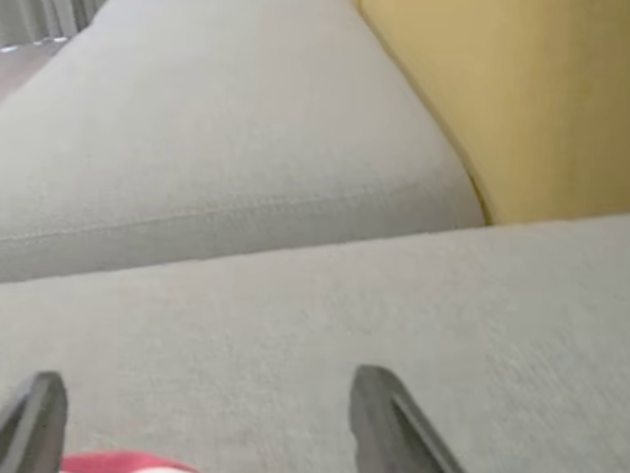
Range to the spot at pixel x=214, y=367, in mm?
301 mm
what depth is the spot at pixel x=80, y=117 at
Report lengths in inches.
29.7 in
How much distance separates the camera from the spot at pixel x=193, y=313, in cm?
35.0 cm
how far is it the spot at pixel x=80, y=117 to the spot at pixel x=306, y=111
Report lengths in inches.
9.6 in
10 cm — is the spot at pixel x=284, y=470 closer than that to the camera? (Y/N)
N
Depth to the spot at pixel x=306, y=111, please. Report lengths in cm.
71.0 cm
